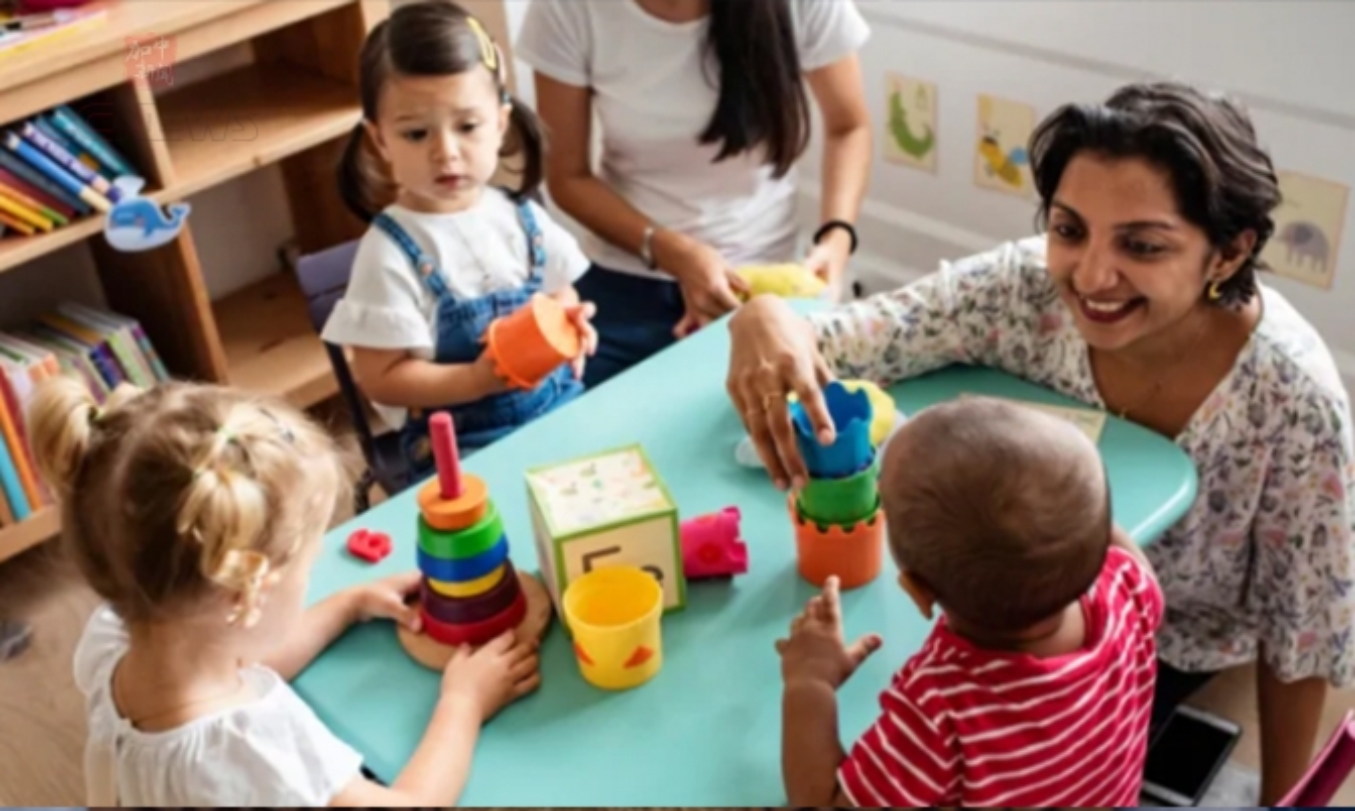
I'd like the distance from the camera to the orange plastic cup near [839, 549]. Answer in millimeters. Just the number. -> 1856
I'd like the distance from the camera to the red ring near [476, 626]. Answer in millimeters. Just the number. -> 1831
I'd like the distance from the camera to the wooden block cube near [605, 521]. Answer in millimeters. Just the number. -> 1815
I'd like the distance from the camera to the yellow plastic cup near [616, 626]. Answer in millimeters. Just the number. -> 1763
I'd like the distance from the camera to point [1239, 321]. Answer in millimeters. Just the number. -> 2062
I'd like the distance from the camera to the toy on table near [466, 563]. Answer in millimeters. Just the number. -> 1818
